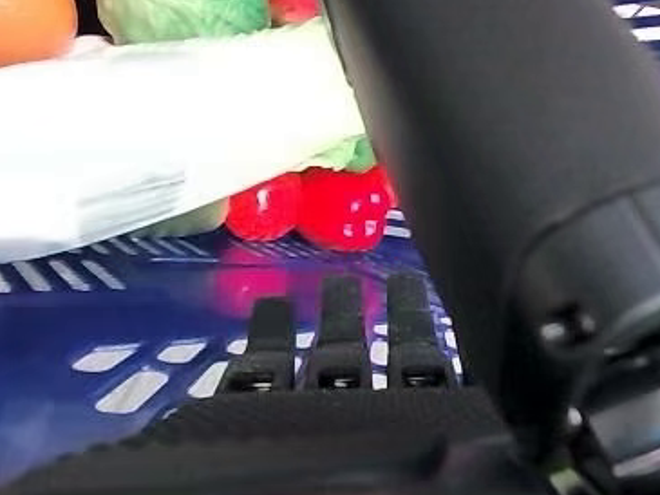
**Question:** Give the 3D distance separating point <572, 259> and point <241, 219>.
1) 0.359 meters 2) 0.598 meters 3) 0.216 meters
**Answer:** 1) 0.359 meters

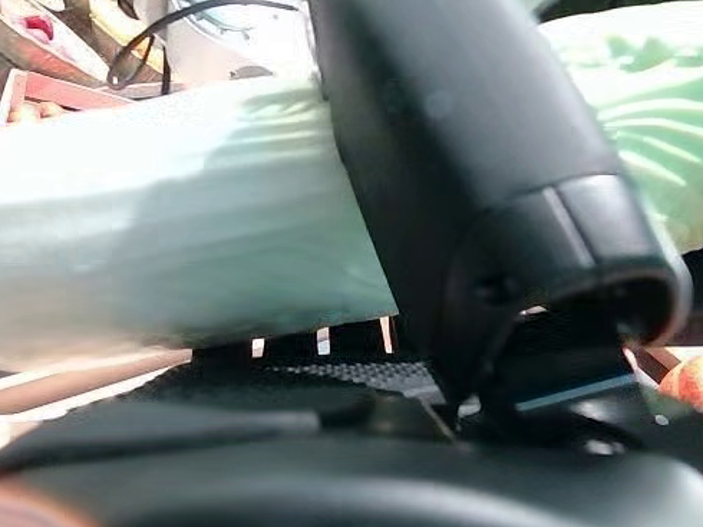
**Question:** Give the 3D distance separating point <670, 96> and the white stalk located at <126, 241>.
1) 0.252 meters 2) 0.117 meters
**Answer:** 2) 0.117 meters

